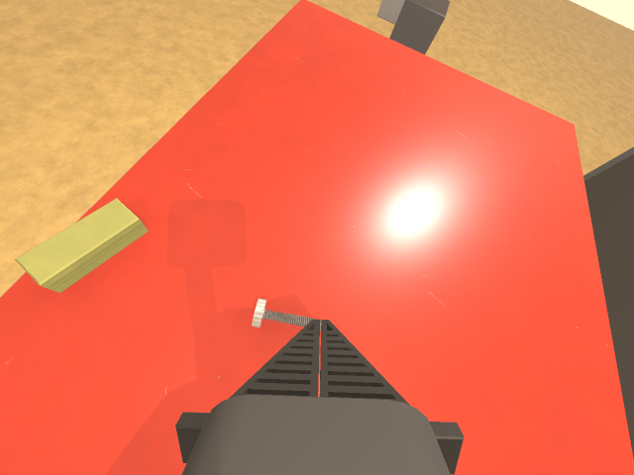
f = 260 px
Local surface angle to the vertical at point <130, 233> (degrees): 0
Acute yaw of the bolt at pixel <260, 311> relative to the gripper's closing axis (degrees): 8
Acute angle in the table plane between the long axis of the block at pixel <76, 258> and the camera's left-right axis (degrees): 51
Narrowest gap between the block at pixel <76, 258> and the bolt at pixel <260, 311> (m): 0.126
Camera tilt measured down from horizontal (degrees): 62
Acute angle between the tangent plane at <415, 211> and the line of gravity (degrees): 90
